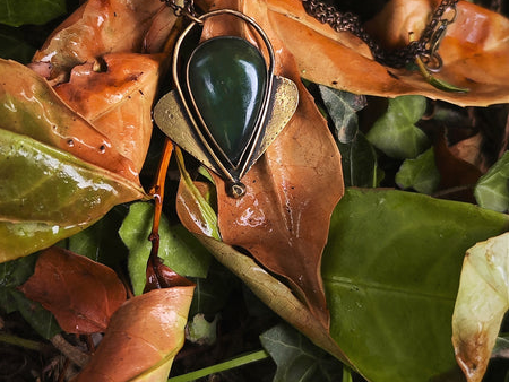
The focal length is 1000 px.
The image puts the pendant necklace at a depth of twenty-five centimetres.
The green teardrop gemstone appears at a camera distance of twenty-five centimetres.
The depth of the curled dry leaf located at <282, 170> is twenty-six centimetres.
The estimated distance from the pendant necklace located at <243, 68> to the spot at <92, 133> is four centimetres.
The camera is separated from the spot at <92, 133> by twenty-four centimetres.
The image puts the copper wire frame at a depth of twenty-five centimetres.
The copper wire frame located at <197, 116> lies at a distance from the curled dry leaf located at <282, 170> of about three centimetres.
